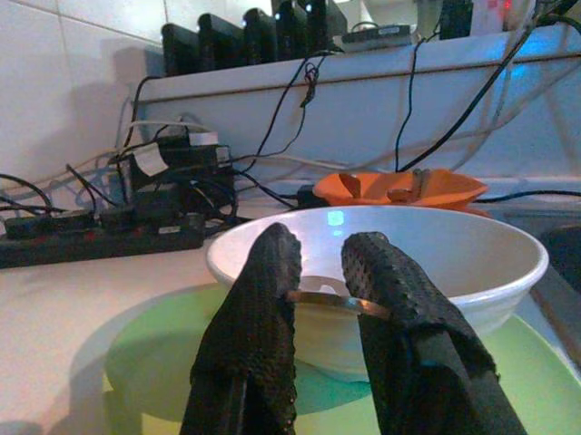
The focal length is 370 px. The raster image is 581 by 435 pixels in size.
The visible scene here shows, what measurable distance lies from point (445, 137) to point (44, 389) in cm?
48.9

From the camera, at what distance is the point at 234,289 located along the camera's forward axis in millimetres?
76

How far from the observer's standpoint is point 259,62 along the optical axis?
67.0 centimetres

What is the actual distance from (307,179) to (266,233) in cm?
53.8

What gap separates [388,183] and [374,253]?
16.48 inches

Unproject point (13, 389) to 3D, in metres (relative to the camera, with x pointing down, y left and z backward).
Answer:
(0.097, 0.160, -0.207)

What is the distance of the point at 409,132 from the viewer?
0.559 meters

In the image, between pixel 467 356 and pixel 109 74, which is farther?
pixel 109 74

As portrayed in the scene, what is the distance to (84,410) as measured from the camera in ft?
0.607

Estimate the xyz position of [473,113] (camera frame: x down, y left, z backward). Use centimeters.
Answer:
(-15.1, -25.6, -52.1)

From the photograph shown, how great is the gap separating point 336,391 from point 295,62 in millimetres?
530

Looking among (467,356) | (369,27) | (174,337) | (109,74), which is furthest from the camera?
(109,74)

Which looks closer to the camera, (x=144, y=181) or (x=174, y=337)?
(x=174, y=337)

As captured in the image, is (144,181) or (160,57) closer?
(144,181)

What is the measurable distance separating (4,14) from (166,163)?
29.4 cm

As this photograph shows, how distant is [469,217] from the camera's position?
0.223 metres

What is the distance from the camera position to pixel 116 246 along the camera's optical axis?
41.4 cm

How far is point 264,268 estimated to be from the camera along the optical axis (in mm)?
79

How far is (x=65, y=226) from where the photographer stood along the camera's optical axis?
1.425 ft

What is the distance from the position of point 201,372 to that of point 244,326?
10 mm

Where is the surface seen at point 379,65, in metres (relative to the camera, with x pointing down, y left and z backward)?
(-0.229, -0.127, -0.543)

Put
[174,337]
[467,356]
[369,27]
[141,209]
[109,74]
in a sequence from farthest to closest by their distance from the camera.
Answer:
[109,74] > [369,27] > [141,209] > [174,337] > [467,356]

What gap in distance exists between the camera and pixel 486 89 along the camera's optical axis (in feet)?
1.524
